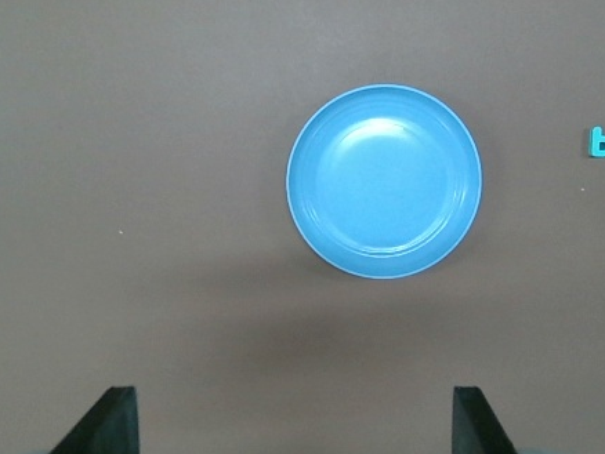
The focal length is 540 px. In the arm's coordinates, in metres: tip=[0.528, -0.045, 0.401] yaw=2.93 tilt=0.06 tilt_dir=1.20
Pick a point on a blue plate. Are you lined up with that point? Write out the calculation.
Blue plate: pixel (383, 173)
Spot straight below the gripper: (324, 201)
Offset right in the picture ≈ 0.062 m
Offset up in the picture ≈ 0.027 m
Picture right, in the arm's axes = (cos(yaw), sin(yaw)) = (cos(2.93), sin(2.93)) = (-0.978, 0.210)
Picture up, in the arm's axes = (-sin(yaw), cos(yaw)) = (-0.210, -0.978)
Move = offset right * picture right + offset up * picture up = 0.062 * (-0.978, 0.210) + 0.027 * (-0.210, -0.978) = (-0.066, -0.013) m
Target = tip + move = (0.528, -0.045) + (-0.066, -0.013) = (0.462, -0.058) m
Length of the move = sqrt((-0.066)^2 + (-0.013)^2) = 0.067 m
Lined up (within 0.02 m)? 0.067 >= 0.02, so no
